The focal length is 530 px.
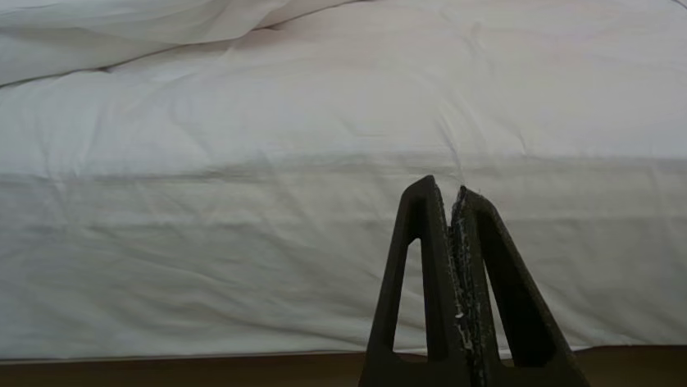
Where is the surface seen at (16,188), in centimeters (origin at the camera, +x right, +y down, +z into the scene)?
(-29.5, -0.3, 52.4)

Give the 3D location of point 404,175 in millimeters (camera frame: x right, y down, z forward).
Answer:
(55, -15, 471)

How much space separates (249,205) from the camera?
0.500 metres

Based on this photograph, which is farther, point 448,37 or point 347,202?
point 448,37

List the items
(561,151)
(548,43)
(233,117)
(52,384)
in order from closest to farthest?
(561,151) < (233,117) < (548,43) < (52,384)

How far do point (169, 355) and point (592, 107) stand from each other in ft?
1.659

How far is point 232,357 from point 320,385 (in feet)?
0.751

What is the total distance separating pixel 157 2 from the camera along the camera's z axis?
22.13 inches

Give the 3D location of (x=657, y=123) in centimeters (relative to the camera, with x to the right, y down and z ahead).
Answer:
(28.4, -6.4, 45.3)

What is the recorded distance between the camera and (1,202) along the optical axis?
531 mm

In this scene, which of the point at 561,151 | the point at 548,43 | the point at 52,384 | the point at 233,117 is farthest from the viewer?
the point at 52,384

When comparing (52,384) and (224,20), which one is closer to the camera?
(224,20)

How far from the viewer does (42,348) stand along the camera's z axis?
600mm

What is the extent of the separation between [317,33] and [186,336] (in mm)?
391

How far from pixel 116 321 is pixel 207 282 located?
118 millimetres

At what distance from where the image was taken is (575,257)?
0.473 meters

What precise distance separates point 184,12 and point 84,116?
145 millimetres

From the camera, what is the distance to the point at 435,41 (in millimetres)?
635

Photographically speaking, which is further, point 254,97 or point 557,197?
point 254,97

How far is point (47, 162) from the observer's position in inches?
20.47

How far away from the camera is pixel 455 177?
46.3 centimetres

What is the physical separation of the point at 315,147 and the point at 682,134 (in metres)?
0.328

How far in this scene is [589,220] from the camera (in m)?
0.454
